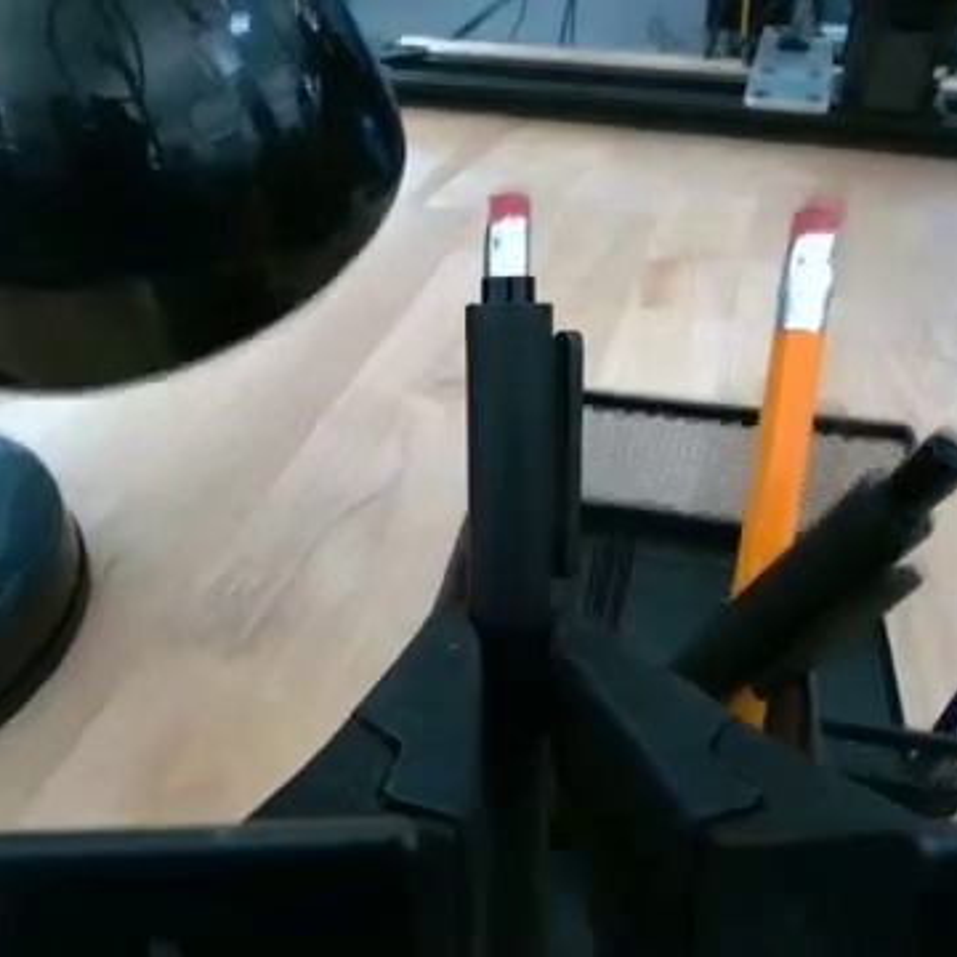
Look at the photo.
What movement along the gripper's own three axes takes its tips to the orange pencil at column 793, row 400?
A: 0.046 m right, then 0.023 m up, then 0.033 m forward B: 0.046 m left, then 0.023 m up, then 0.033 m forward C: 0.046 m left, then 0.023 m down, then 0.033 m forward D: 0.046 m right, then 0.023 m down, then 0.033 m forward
A

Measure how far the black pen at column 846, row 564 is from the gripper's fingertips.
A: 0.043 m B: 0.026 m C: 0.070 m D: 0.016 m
A

